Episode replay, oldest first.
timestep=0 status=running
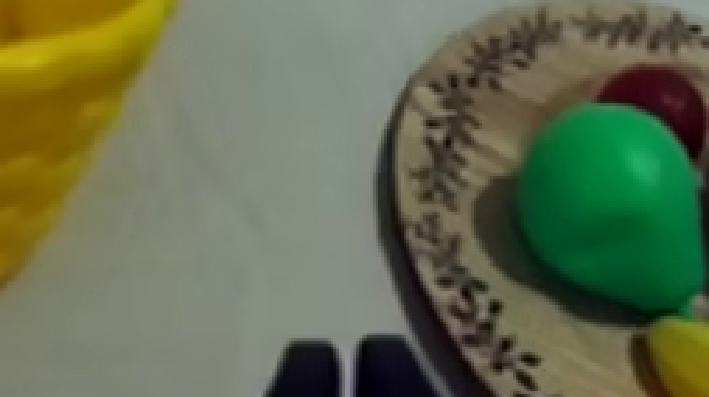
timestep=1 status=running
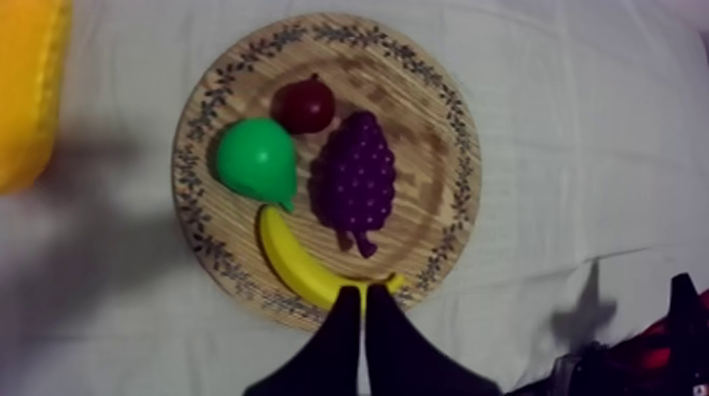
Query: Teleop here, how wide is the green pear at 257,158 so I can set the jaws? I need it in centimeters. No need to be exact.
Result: About 7cm.
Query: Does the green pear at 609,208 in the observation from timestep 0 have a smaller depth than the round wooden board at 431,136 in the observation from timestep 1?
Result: Yes.
